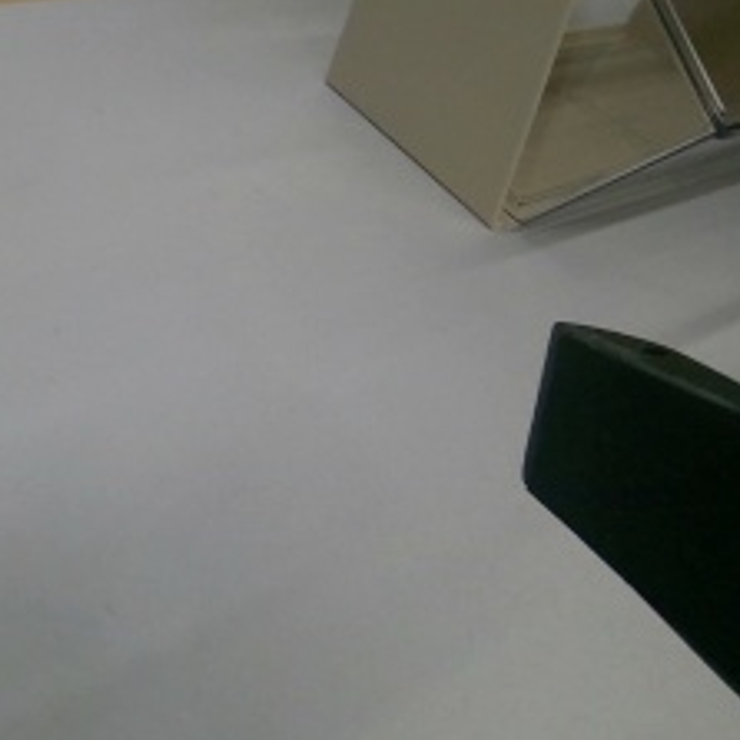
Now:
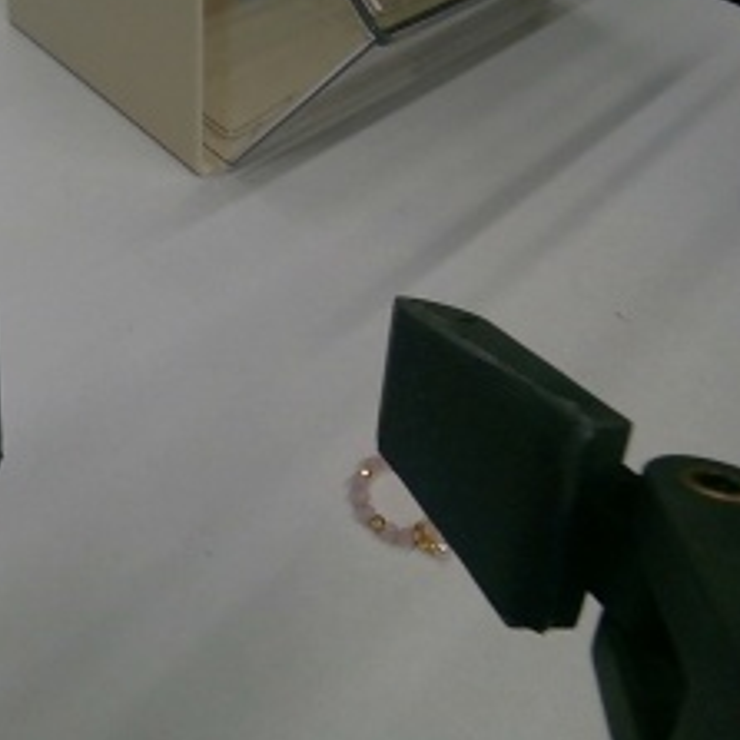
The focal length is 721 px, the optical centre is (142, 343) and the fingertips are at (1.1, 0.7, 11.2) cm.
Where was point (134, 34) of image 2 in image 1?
[462, 104]
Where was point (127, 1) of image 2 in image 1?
[465, 77]
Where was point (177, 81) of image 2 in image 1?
[496, 146]
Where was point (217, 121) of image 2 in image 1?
[509, 188]
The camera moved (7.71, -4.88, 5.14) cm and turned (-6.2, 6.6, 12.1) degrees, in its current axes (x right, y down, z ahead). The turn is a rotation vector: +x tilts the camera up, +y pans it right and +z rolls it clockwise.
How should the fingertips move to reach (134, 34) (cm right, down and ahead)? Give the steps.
In image 1: (462, 104)
Lens distortion: small
Without the rotation = (462, 104) rotated by (6.2, -6.6, -12.1) degrees = (315, -29)
Disparity in x = 315 − 134 = 181 px
Pixels from centre = 315 − 142 = 173 px
Depth = (focal length × move right − pixels from centre × move ahead) / disparity = (721 × 7.71 − 173 × 5.14) / 181 = (5558.91 − 889.22) / 181 = 4669.69 / 181 = 25.8 cm
Right of the camera = (x − centre x) × depth / focal length = (134 − 142) × 25.8 / 721 = -0.3 cm
Down from the camera = (y − centre y) × depth / focal length = (34 − 343) × 25.8 / 721 = -11.1 cm
From the fingertips = (right, down, depth) − fingertips = (-0.3, -11.1, 25.8) − (1.1, 0.7, 11.2) = (-1.4, -11.8, 14.6) cm
Between the fingers? no
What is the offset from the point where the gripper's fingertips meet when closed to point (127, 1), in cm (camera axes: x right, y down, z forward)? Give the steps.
In image 1: (465, 77)
Lens distortion: small
Without the rotation = (465, 77) rotated by (6.2, -6.6, -12.1) degrees = (313, -58)
Disparity in x = 313 − 127 = 186 px
Pixels from centre = 313 − 142 = 171 px
Depth = (focal length × move right − pixels from centre × move ahead) / disparity = (721 × 7.71 − 171 × 5.14) / 186 = (5558.91 − 878.94) / 186 = 4679.97 / 186 = 25.2 cm
Right of the camera = (x − centre x) × depth / focal length = (127 − 142) × 25.2 / 721 = -0.5 cm
Down from the camera = (y − centre y) × depth / focal length = (1 − 343) × 25.2 / 721 = -12.0 cm
From the fingertips = (right, down, depth) − fingertips = (-0.5, -12.0, 25.2) − (1.1, 0.7, 11.2) = (-1.6, -12.7, 14.0) cm
Between the fingers? no
